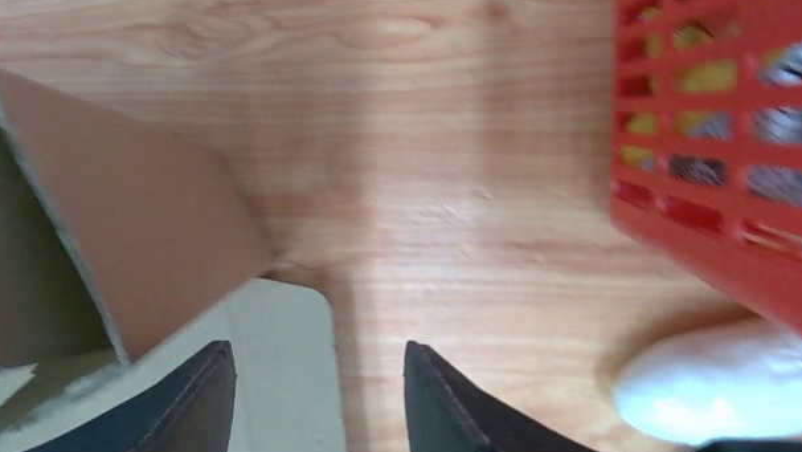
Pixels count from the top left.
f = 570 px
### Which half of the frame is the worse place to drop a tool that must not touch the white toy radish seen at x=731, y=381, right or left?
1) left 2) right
2) right

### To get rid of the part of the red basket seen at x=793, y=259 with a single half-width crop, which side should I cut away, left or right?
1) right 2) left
1) right

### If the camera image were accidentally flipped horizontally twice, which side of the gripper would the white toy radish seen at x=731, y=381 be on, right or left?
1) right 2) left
1) right

